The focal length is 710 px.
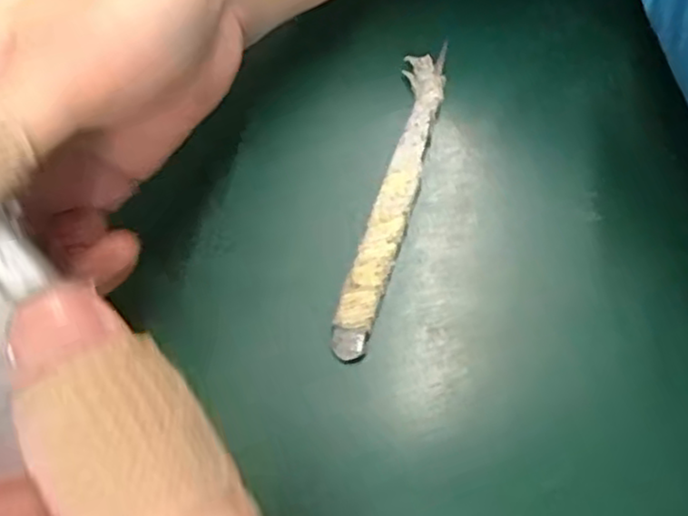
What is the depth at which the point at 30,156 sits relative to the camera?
0.148 m

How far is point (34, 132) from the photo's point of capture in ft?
0.489

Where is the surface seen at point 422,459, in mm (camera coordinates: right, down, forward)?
(38, 96, 346)

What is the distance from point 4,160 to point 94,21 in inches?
1.50

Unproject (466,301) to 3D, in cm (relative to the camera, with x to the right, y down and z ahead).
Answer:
(6.2, 2.2, 35.9)

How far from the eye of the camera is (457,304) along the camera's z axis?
36.1cm

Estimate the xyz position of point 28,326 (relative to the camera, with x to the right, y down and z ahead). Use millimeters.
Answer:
(-45, 10, 103)

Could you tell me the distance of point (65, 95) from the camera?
0.498ft

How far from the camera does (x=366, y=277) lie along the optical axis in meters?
0.227

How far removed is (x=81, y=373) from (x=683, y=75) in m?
0.208

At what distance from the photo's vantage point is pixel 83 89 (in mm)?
154

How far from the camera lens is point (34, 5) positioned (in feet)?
0.513

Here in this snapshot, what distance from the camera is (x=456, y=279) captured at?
1.182 ft

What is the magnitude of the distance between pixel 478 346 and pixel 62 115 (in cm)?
25.5

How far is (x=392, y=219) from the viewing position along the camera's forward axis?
0.772ft
